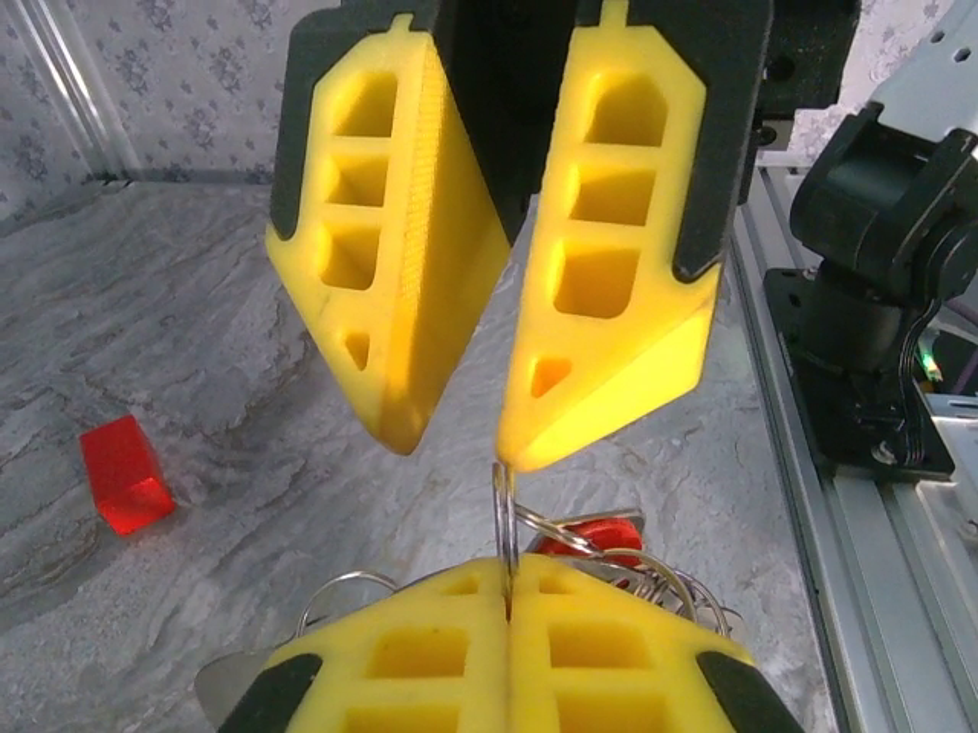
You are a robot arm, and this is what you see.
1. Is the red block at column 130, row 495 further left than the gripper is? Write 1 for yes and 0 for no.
1
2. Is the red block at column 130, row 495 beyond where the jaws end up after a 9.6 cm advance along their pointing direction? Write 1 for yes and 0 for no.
1
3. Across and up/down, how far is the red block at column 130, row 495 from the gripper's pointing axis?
19.4 cm to the left / 12.2 cm down
